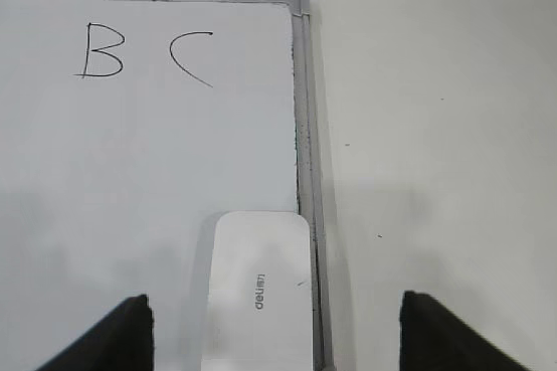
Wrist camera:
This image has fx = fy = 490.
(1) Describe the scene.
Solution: A whiteboard with a grey frame takes up the left side, with the letters B and C handwritten in black near the top. A white rounded rectangular object marked "deli" rests at the board's right edge, and a plain pale surface lies to the right. Two dark gripper fingers show at the bottom of the view.
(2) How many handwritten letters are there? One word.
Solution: Two
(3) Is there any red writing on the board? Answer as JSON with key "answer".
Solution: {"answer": "no"}
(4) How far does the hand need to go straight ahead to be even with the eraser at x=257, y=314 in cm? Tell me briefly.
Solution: Something like 13.7 centimetres.
